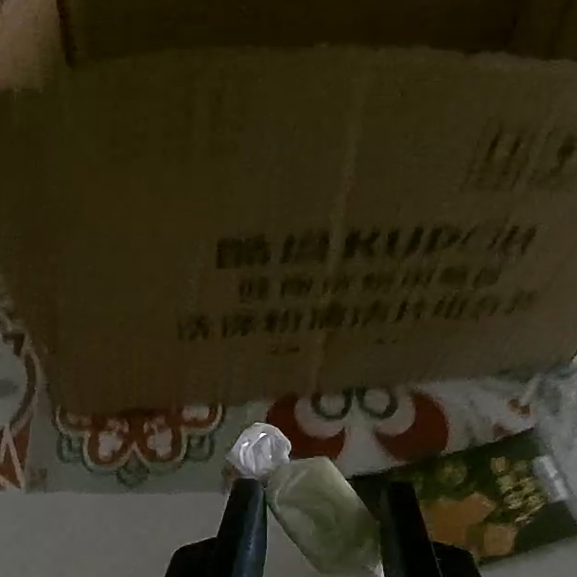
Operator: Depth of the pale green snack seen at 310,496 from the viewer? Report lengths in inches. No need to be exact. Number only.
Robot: 5
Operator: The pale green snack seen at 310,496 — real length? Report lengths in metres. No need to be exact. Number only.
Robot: 0.03
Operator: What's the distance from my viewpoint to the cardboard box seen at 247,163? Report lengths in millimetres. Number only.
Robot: 138
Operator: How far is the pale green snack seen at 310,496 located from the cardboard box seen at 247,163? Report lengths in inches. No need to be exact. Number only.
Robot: 3
